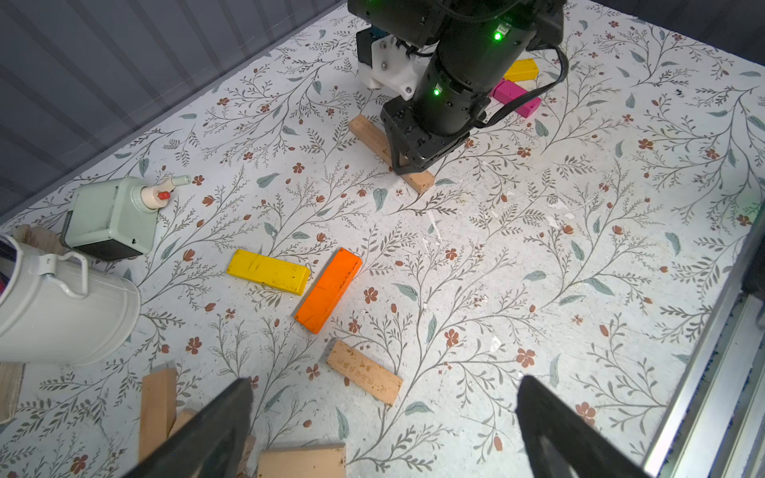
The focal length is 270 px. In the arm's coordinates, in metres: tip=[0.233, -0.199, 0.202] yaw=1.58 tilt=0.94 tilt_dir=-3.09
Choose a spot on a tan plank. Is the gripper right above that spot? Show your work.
Tan plank: pixel (367, 374)
Going straight down, the gripper lands at: (394, 384)
Offset right in the image ≈ -0.024 m
Offset up in the image ≈ 0.008 m
Image right, in the arm's axes = (cos(yaw), sin(yaw)) = (cos(1.58), sin(1.58)) = (-0.009, 1.000)
Image up, in the arm's axes = (-sin(yaw), cos(yaw)) = (-1.000, -0.009)
Move = offset right · image right + offset up · image up = -0.024 · (-0.009, 1.000) + 0.008 · (-1.000, -0.009) = (-0.008, -0.024) m
New position = tip + move = (0.233, -0.199) + (-0.008, -0.024) = (0.225, -0.223) m
Distance to move = √((-0.008)² + (-0.024)²) = 0.025 m
Lined up (within 0.02 m)? 0.025 ≥ 0.02, so no
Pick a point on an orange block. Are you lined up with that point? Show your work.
Orange block: pixel (333, 283)
Going straight down, the gripper lands at: (394, 384)
Offset right in the image ≈ -0.064 m
Offset up in the image ≈ 0.092 m
Image right, in the arm's axes = (cos(yaw), sin(yaw)) = (cos(1.58), sin(1.58)) = (-0.009, 1.000)
Image up, in the arm's axes = (-sin(yaw), cos(yaw)) = (-1.000, -0.009)
Move = offset right · image right + offset up · image up = -0.064 · (-0.009, 1.000) + 0.092 · (-1.000, -0.009) = (-0.091, -0.065) m
New position = tip + move = (0.233, -0.199) + (-0.091, -0.065) = (0.142, -0.264) m
Distance to move = √((-0.091)² + (-0.065)²) = 0.112 m
Lined up (within 0.02 m)? 0.112 ≥ 0.02, so no
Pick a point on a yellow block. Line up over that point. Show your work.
Yellow block: pixel (251, 266)
Going straight down, the gripper lands at: (394, 384)
Offset right in the image ≈ -0.159 m
Offset up in the image ≈ 0.111 m
Image right, in the arm's axes = (cos(yaw), sin(yaw)) = (cos(1.58), sin(1.58)) = (-0.009, 1.000)
Image up, in the arm's axes = (-sin(yaw), cos(yaw)) = (-1.000, -0.009)
Move = offset right · image right + offset up · image up = -0.159 · (-0.009, 1.000) + 0.111 · (-1.000, -0.009) = (-0.110, -0.160) m
New position = tip + move = (0.233, -0.199) + (-0.110, -0.160) = (0.123, -0.359) m
Distance to move = √((-0.110)² + (-0.160)²) = 0.194 m
Already lined up (within 0.02 m)? 0.194 ≥ 0.02, so no
